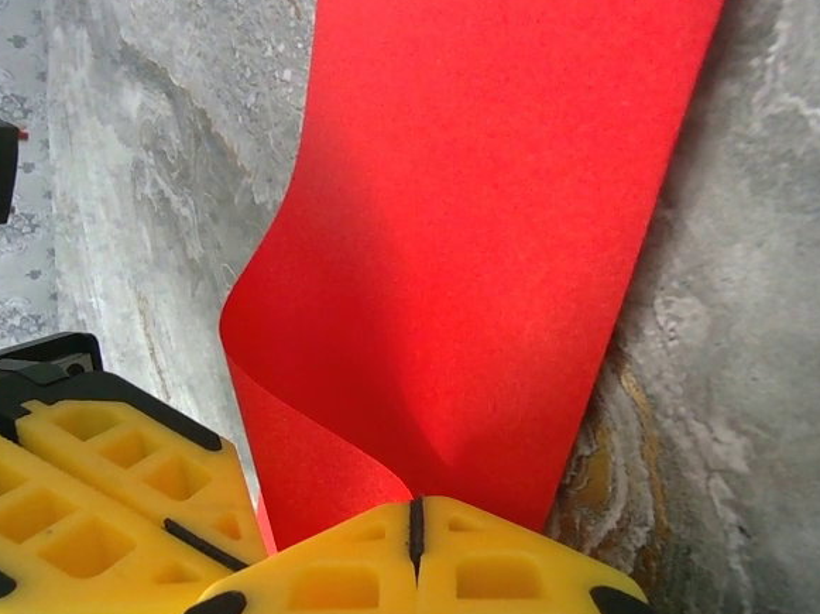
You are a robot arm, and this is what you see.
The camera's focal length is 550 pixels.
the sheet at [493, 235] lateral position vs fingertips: 12 mm right
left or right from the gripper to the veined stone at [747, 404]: right
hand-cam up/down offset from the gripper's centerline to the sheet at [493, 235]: 48 mm up
